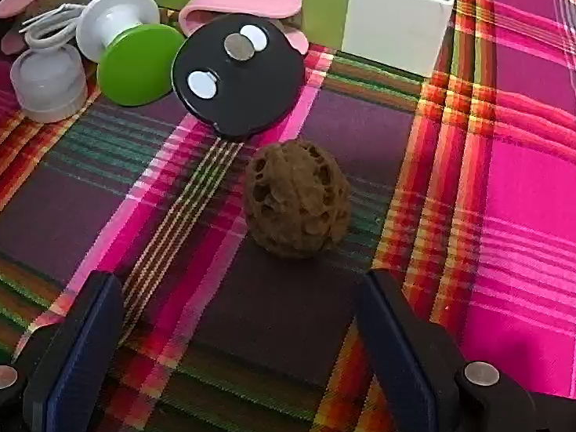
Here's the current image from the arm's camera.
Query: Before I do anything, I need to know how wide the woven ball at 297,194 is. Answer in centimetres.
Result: 2.7 centimetres
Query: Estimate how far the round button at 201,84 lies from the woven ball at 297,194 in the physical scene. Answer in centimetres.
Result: 5.7 centimetres
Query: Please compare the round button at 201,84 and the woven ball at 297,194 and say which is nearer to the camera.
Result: the woven ball
